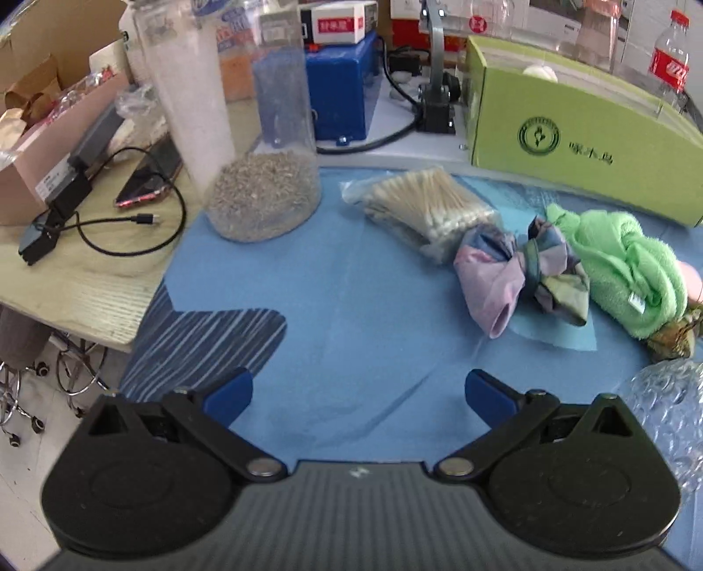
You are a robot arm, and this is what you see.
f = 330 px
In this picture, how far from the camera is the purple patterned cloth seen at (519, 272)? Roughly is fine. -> 0.15 meters
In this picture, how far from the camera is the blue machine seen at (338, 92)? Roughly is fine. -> 0.24 meters
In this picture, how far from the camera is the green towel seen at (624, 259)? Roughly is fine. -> 0.16 meters
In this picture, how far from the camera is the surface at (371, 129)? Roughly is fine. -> 0.29 meters
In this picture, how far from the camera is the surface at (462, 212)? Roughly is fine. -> 0.19 meters
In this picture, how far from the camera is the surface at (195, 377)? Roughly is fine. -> 0.17 meters
